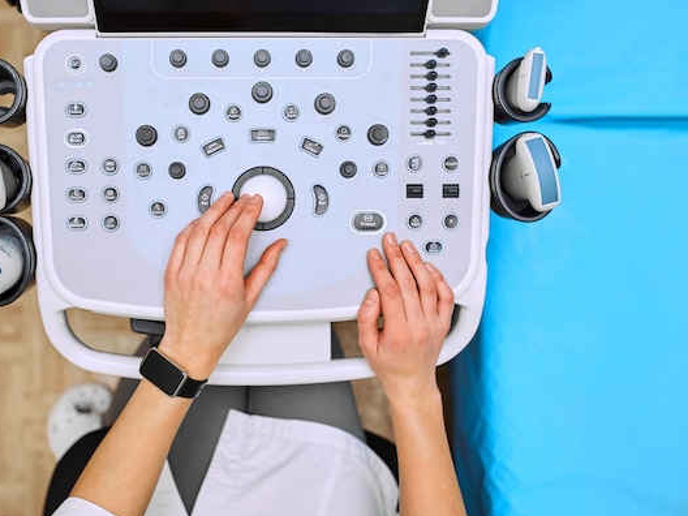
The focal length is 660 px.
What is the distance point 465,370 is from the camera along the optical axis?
1047mm

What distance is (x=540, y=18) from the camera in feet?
3.06

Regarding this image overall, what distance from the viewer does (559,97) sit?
0.93m

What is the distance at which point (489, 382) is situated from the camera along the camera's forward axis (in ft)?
3.03

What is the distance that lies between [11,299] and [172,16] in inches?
14.7

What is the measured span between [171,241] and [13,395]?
0.84 m

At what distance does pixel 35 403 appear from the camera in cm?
137

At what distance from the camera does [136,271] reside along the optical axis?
0.76m

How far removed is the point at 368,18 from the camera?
0.74 metres

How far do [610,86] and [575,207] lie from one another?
0.59 ft

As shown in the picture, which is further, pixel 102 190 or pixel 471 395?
pixel 471 395

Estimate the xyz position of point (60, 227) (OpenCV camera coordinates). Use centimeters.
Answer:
(-33, -4, 76)

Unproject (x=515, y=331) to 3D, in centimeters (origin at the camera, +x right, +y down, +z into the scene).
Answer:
(24, 10, 91)

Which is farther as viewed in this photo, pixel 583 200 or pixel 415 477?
pixel 583 200

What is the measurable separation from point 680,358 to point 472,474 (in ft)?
1.13

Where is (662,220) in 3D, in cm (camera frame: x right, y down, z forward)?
(44, -5, 91)

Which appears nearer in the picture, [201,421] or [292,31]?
[292,31]

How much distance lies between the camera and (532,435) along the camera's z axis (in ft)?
2.94

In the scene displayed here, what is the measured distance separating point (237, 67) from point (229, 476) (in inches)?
21.3

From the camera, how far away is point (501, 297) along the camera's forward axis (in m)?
0.92

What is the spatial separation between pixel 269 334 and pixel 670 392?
0.55 meters
